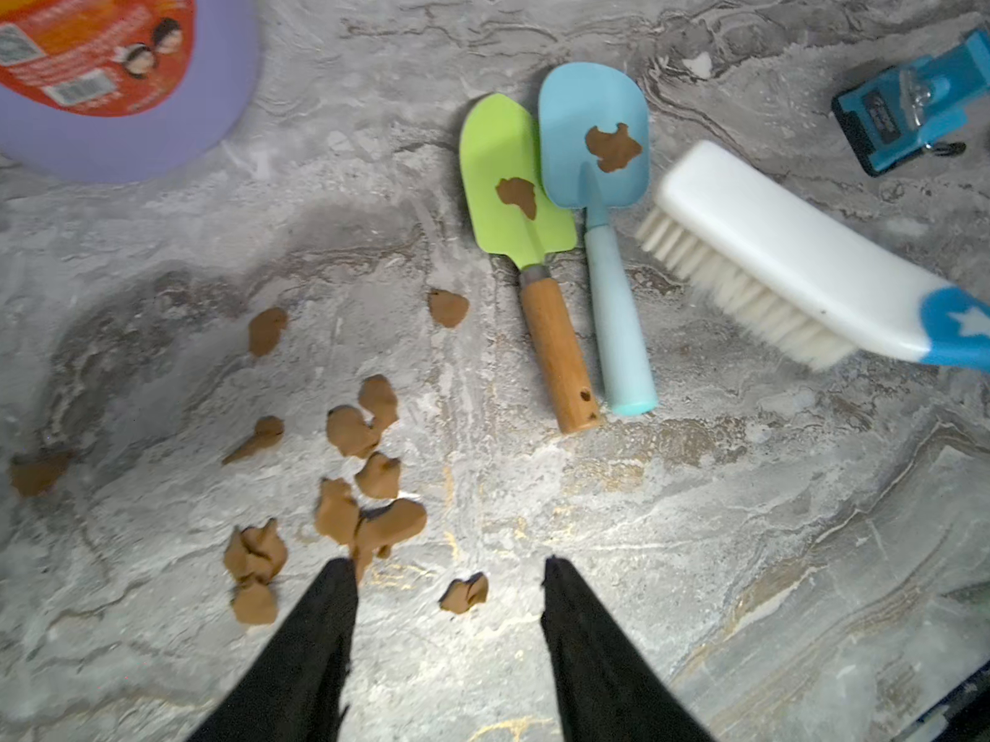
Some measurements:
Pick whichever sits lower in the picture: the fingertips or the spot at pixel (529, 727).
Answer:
In the picture, the spot at pixel (529, 727) appears lower than the fingertips.
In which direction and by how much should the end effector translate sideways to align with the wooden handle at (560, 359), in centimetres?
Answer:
That's 5.6 centimetres right.
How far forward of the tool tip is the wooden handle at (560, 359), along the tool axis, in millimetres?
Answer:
I'd say 133 millimetres.
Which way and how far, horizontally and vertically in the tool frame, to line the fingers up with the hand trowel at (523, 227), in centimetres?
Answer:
To line the gripper up with the hand trowel at (523, 227) in its own frame, it should move 4.1 centimetres right and 3.7 centimetres up.
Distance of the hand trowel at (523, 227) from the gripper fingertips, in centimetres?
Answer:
The fingertips are 20.1 centimetres from the hand trowel at (523, 227).
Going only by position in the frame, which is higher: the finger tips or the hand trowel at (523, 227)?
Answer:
The hand trowel at (523, 227) is higher in the frame.
